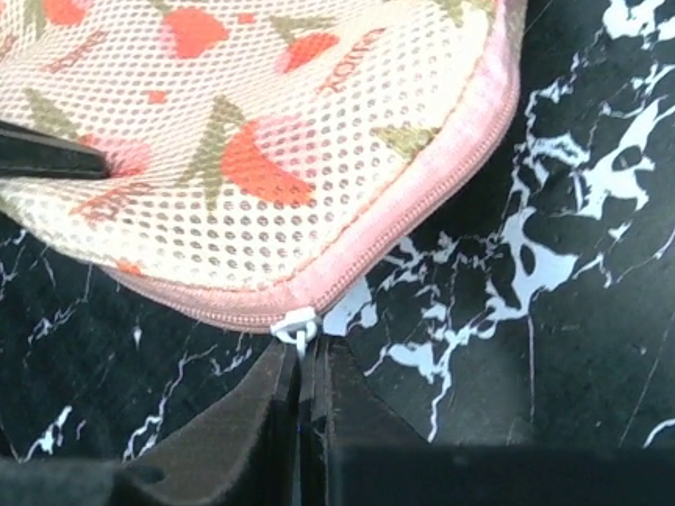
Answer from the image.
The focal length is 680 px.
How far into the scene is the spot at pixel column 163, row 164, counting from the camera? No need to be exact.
The depth at the spot at pixel column 163, row 164 is 157 millimetres.
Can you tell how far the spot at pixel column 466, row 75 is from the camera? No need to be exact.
The z-distance from the camera to the spot at pixel column 466, row 75 is 141 millimetres.
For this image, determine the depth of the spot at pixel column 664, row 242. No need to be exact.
From the lens, the spot at pixel column 664, row 242 is about 198 millimetres away.
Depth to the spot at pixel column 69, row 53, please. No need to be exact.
The depth of the spot at pixel column 69, row 53 is 189 millimetres.
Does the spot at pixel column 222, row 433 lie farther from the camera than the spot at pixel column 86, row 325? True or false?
false
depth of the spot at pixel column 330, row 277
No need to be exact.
The distance from the camera to the spot at pixel column 330, row 277 is 132 millimetres.
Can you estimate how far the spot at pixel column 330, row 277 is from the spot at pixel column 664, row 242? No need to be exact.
The vector from the spot at pixel column 664, row 242 to the spot at pixel column 330, row 277 has a length of 118 millimetres.
